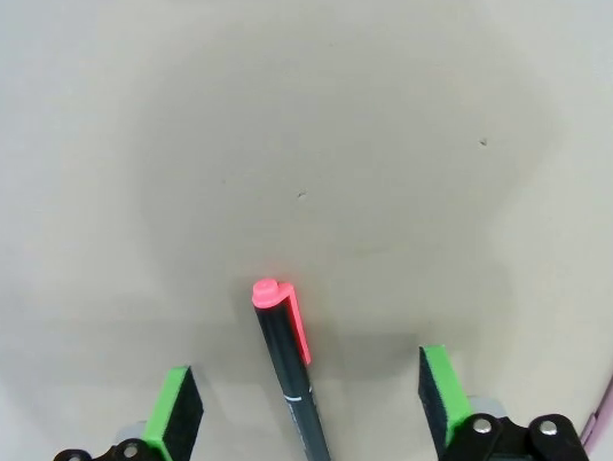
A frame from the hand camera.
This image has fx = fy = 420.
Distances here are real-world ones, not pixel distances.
From the point at (423,313) to the point at (423,100) it is 7cm.
Depth-wise, of the point at (155,117) and the point at (512,325), the nearer is the point at (155,117).
The camera sees the point at (423,313) at a depth of 14cm.
Seen from the camera, the point at (423,100) lies at a depth of 11cm.
Along the camera's viewing axis, the point at (363,68) is 11cm out.
